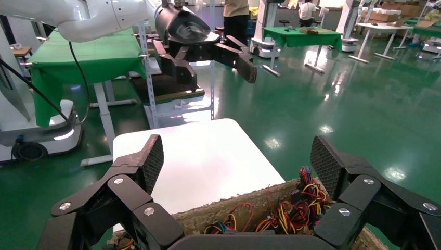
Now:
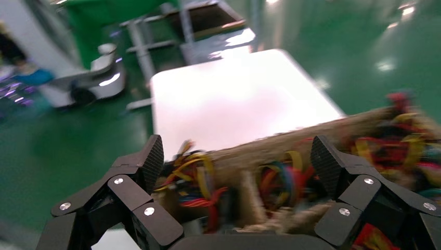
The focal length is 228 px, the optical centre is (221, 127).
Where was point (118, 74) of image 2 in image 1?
[74, 129]
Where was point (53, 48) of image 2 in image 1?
[6, 101]
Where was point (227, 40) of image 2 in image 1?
[186, 105]
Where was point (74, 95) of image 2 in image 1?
[20, 149]
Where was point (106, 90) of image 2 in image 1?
[59, 145]
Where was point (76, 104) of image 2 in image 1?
[21, 159]
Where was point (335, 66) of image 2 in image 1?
[282, 131]
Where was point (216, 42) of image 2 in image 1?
[176, 106]
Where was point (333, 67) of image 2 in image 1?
[280, 131]
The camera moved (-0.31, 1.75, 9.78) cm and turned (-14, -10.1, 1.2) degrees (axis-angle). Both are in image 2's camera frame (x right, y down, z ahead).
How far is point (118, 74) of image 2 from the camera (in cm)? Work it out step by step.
In image 1: (74, 129)
Lens distortion: small
With the camera's turn undone = (74, 129) rotated by (14, 10.1, -1.2) degrees = (122, 77)
Parallax in x = 122 - 118 = 4 px, too small to triangulate
Depth by eye: about 210.9 cm
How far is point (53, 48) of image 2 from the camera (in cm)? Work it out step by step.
In image 1: (6, 101)
Lens distortion: small
With the camera's turn undone = (6, 101) rotated by (14, 10.1, -1.2) degrees = (62, 53)
Parallax in x = 62 - 53 = 9 px, too small to triangulate
Depth by eye: about 168.1 cm
